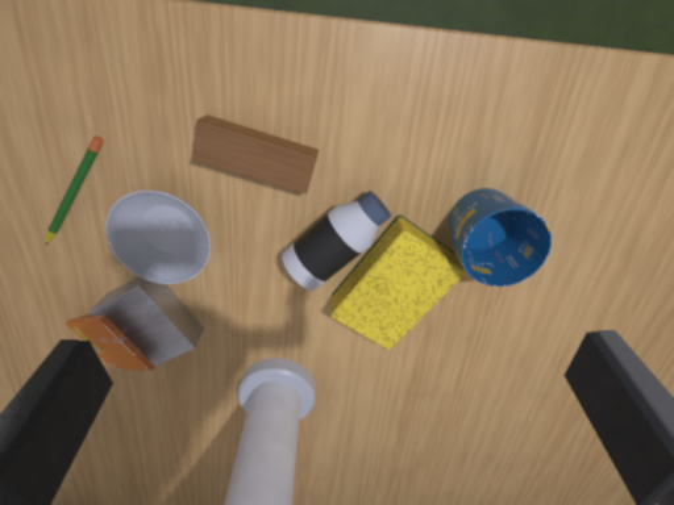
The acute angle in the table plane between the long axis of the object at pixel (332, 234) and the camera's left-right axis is 43°.
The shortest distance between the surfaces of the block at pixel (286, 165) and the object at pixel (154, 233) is 38 mm.
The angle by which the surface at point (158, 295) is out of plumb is 1°.
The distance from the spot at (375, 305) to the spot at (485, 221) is 130 mm.
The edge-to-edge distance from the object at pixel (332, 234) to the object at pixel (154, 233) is 66 mm.
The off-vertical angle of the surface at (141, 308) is 90°.
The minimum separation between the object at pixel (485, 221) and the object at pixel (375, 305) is 7 mm.
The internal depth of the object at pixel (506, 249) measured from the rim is 60 mm.
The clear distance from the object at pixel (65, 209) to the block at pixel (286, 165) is 83 mm.
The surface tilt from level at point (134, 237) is 40°.
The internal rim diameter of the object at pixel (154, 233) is 91 mm.
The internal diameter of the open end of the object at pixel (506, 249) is 69 mm.
